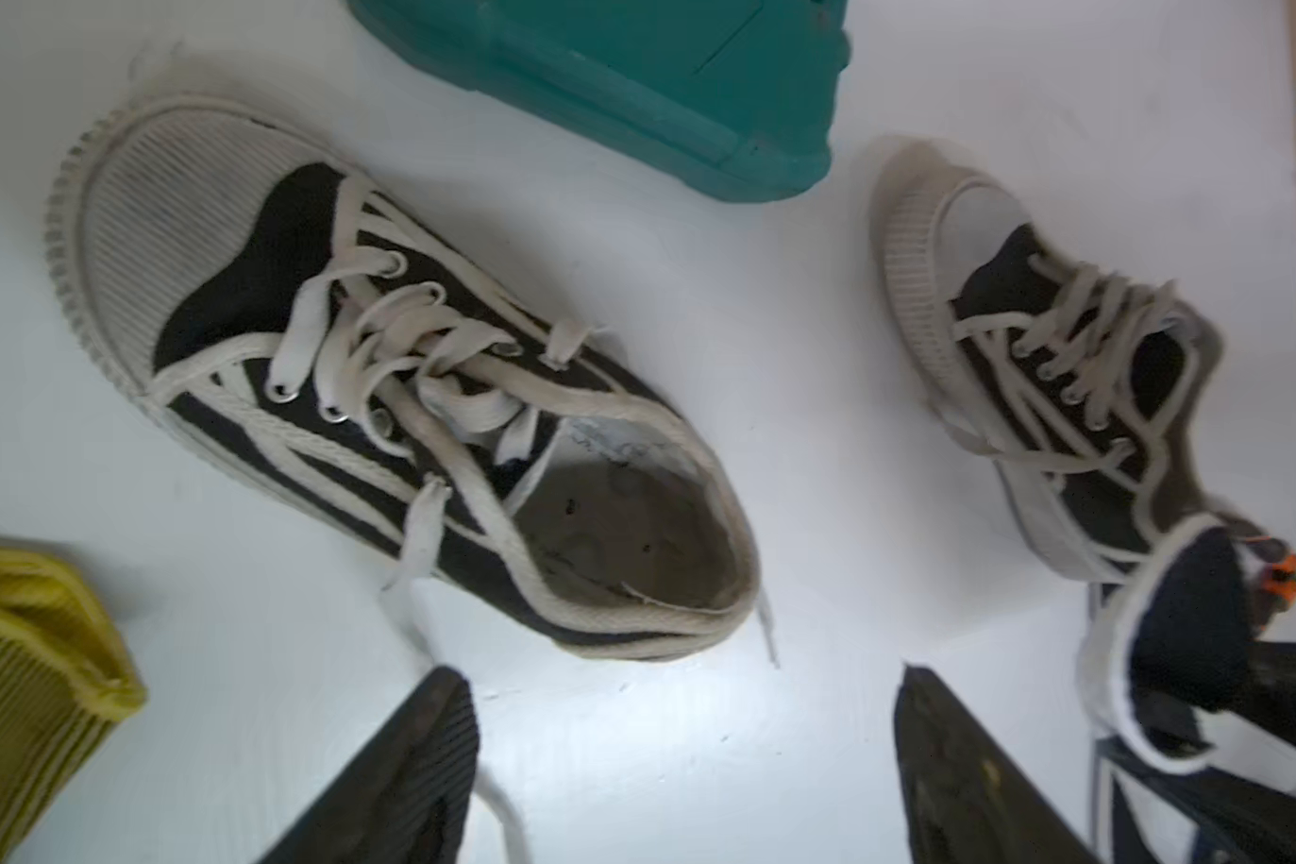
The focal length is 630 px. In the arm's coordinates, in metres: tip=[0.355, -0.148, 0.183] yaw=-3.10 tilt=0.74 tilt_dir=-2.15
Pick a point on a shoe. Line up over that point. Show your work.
Shoe: at (268, 306)
Where the gripper would land: (531, 571)
Gap right in the picture: about -0.068 m
Gap up in the picture: about 0.070 m
Picture right, in the arm's axes = (cos(yaw), sin(yaw)) = (cos(-3.10), sin(-3.10)) = (-0.999, -0.042)
Picture up, in the arm's axes = (-sin(yaw), cos(yaw)) = (0.042, -0.999)
Move = gap right * picture right + gap up * picture up = -0.068 * (-0.999, -0.042) + 0.070 * (0.042, -0.999) = (0.071, -0.067) m
Goal = tip + move = (0.355, -0.148) + (0.071, -0.067) = (0.426, -0.215) m
Length of the move = sqrt(0.071^2 + (-0.067)^2) = 0.098 m
Lined up before moving (within 0.02 m)? 0.098 >= 0.02, so no
